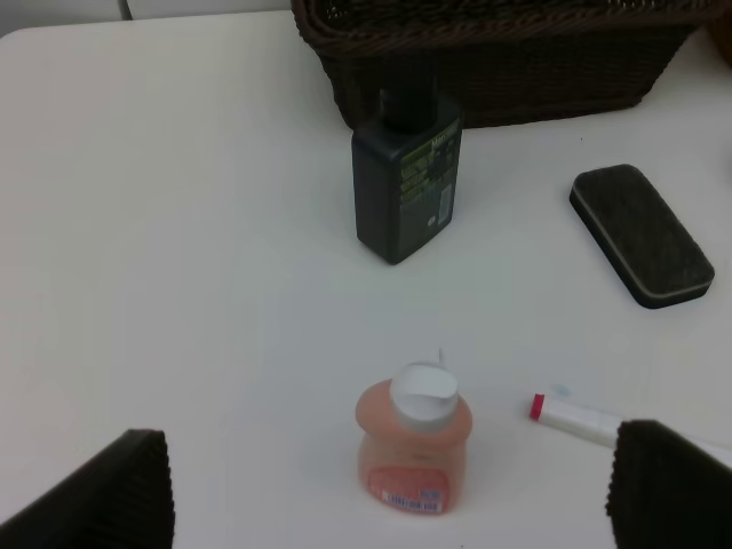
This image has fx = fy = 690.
Question: Which way is the pink bottle located at (414, 447) from the fingertips, left or right, and how far (centimeters)? Format: JSON Count right as positive.
Answer: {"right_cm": 1.6}

Question: Project the fingertip-to-pink bottle located at (414, 447) vector onto the approach axis: how long is it (centimeters)? Format: JSON
Answer: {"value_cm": 14.7}

